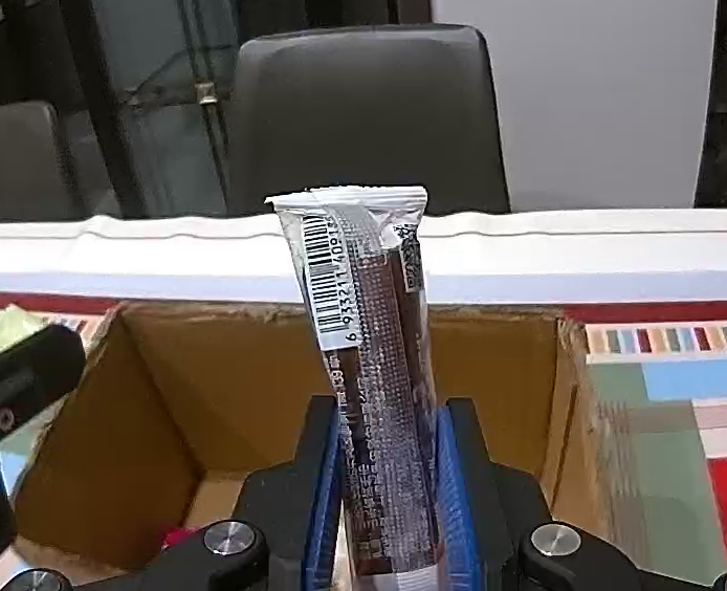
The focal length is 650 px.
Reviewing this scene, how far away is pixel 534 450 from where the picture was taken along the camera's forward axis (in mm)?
346

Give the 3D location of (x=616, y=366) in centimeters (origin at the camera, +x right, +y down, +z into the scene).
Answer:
(18.6, 5.5, 45.1)

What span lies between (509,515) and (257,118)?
0.863 metres

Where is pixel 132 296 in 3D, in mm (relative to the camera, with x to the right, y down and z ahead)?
(-221, 3, 592)

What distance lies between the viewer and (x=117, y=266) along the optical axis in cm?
63.9

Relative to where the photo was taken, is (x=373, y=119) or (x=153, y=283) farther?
(x=373, y=119)

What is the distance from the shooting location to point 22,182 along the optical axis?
2.632ft

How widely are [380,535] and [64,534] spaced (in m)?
0.216

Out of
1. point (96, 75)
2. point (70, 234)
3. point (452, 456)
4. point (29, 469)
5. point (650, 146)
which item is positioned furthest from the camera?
point (96, 75)

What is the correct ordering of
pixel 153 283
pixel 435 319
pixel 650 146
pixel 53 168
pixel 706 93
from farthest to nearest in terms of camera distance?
pixel 650 146
pixel 706 93
pixel 53 168
pixel 153 283
pixel 435 319

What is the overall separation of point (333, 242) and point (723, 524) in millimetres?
349

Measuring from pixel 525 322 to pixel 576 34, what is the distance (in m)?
1.087

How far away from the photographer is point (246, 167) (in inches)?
35.78

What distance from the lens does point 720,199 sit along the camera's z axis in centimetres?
180.2

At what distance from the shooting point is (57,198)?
2.637 feet

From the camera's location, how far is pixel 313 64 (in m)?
0.848

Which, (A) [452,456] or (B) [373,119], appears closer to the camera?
(A) [452,456]

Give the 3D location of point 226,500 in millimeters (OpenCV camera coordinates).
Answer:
(-87, 131, 390)

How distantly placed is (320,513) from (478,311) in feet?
0.698

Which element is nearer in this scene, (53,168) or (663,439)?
(663,439)

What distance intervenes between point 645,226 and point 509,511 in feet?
1.840

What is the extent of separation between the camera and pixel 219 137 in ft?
5.282

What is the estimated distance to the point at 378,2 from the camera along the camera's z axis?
51.12 inches
